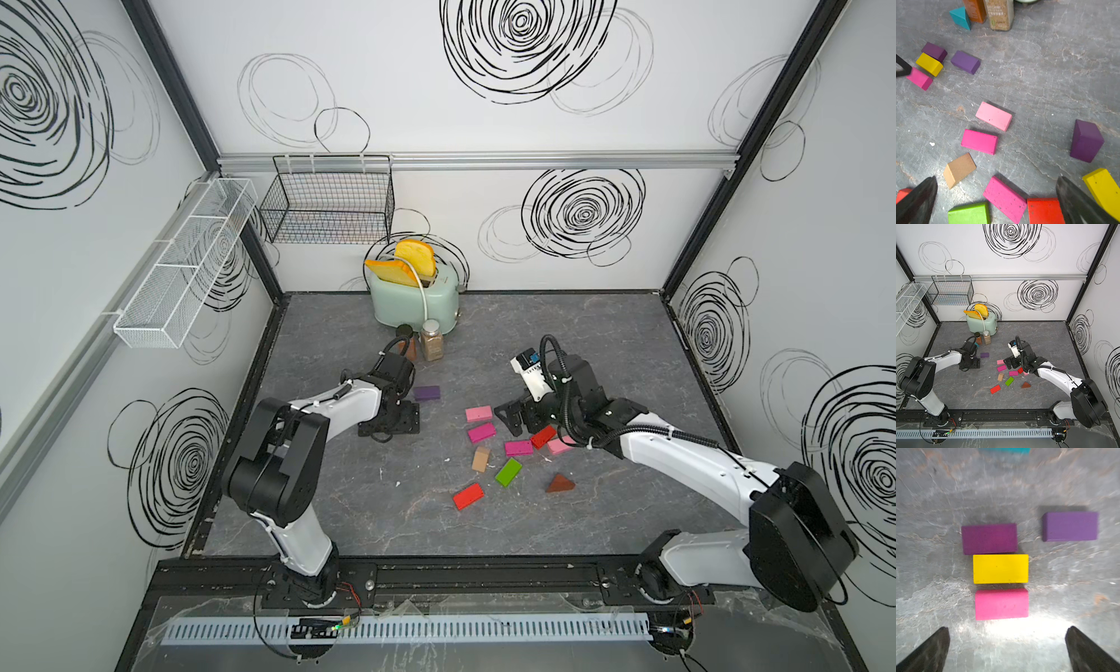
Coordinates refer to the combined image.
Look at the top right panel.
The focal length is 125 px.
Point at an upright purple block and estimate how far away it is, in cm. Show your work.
Pixel: (1085, 140)
Edges: (1082, 160), (1091, 123)
Size in pixels = √((1091 − 1082)² + (160 − 123)²) = 38 px
Actual size ≈ 5.7 cm
Depth = focal length × actual size / size in pixels = 125 × 5.7 / 38 = 18.8 cm
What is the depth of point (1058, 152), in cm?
19.9
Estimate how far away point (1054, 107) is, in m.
0.22
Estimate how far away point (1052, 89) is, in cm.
22.9
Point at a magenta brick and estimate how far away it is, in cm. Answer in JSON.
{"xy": [1004, 198], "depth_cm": 18.1}
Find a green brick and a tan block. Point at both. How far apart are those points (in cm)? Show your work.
Green brick: at (969, 213), depth ≈ 18.5 cm
Tan block: at (960, 170), depth ≈ 20.0 cm
Offset in the image plane ≈ 5.6 cm
Depth offset = 20.0 − 18.5 = 1.5 cm
Straight-line distance = √(offset in the image plane² + depth offset²) = √(5.6² + 1.5²) = 5.8 cm
